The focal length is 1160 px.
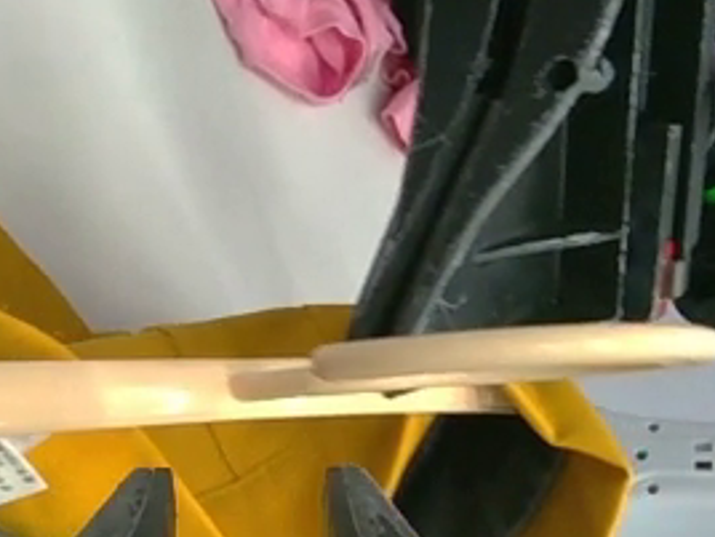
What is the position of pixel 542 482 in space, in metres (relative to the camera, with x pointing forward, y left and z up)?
(0.286, -0.045, -0.053)

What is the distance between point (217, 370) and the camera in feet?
0.703

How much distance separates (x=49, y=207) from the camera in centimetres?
55.4

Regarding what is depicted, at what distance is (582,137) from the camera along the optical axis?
287mm

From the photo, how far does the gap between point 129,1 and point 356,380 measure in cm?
48.5

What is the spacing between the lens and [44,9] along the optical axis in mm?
588

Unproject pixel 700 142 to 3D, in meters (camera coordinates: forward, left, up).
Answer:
(0.297, -0.085, 0.031)

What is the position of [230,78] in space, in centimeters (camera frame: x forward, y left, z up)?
(70.4, 7.9, 11.5)

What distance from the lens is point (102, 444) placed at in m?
0.233

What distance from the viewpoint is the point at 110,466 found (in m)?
0.239

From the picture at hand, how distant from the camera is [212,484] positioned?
25.5cm

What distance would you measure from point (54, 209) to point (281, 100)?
22.5cm

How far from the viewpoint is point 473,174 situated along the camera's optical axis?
0.264 meters

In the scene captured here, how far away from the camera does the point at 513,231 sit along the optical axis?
0.276 m
